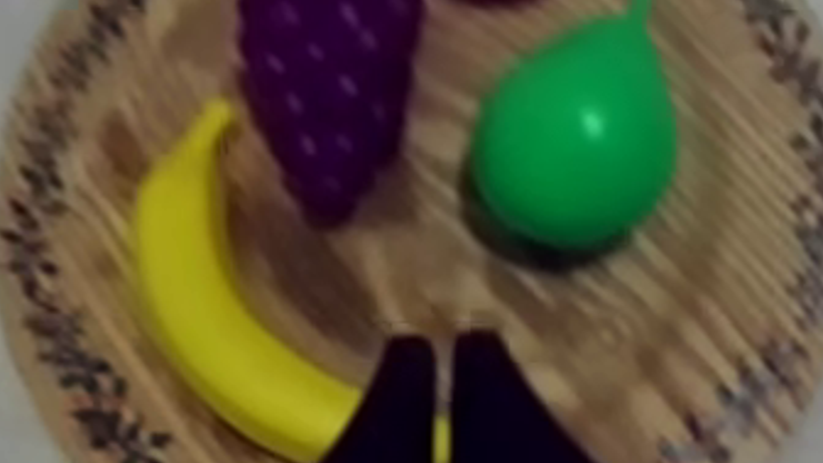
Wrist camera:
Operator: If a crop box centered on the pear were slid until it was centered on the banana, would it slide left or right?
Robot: left
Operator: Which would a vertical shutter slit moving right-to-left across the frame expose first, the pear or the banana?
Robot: the pear
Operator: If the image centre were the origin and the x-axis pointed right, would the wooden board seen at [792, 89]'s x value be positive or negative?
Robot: positive
